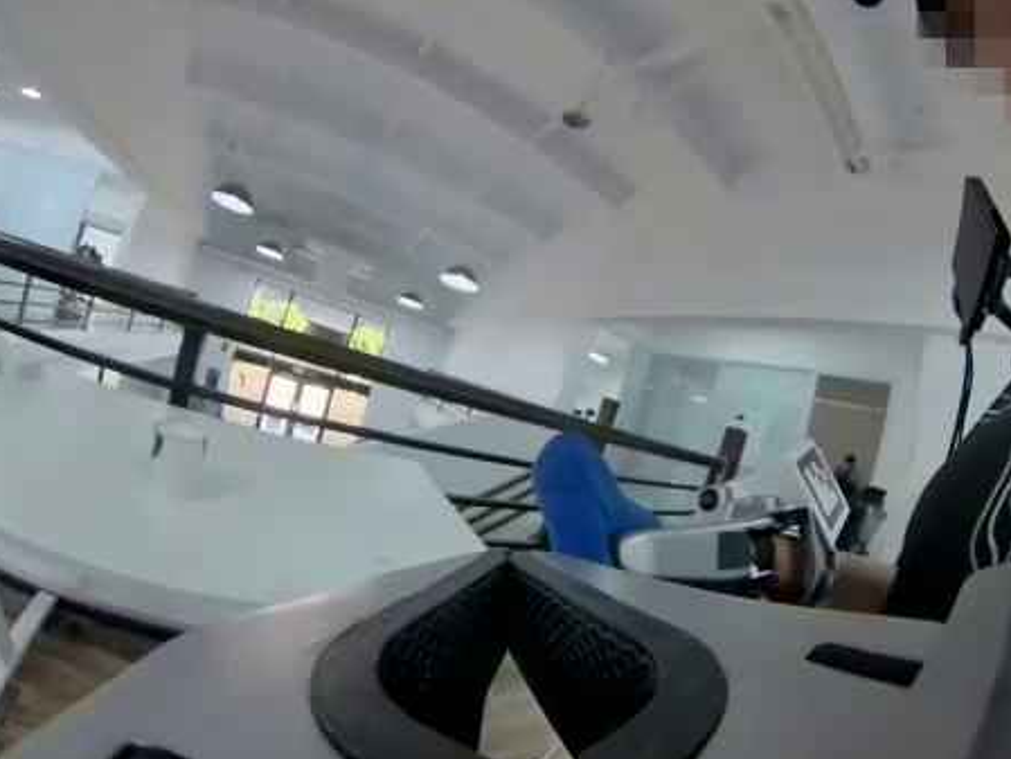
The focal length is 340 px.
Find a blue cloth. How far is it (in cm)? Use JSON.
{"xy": [588, 516], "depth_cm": 17.1}
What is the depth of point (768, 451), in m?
3.631
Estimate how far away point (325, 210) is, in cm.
518.0
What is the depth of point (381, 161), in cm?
407.7
